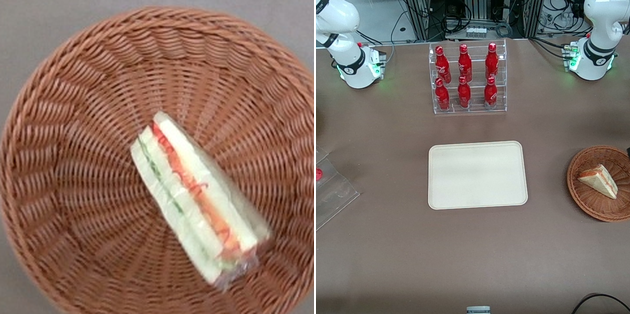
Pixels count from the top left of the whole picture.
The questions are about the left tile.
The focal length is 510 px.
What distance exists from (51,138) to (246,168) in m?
0.175

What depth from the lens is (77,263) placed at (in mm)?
473

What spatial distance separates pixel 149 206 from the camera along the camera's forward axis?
464mm

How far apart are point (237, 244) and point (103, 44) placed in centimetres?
19.2

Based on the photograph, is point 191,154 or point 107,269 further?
point 107,269

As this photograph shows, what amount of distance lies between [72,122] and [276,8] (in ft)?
0.677

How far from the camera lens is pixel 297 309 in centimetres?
48.0

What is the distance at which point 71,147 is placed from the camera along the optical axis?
46.7cm

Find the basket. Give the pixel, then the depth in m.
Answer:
(65,272), 0.462 m

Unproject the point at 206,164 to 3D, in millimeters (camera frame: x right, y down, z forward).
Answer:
(39, 6, 390)

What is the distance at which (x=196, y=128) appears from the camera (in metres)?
0.445

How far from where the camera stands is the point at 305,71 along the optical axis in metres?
0.392

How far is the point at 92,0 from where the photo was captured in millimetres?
458

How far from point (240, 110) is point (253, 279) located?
0.513ft

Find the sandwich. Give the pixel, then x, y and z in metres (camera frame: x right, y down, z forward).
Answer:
(197,198), at (0.030, 0.031, 0.373)

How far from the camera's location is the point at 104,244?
479 millimetres

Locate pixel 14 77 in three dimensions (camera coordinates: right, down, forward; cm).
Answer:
(-12.7, -7.1, 47.6)

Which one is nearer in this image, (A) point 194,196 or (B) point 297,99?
(A) point 194,196

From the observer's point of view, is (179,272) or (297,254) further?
(179,272)
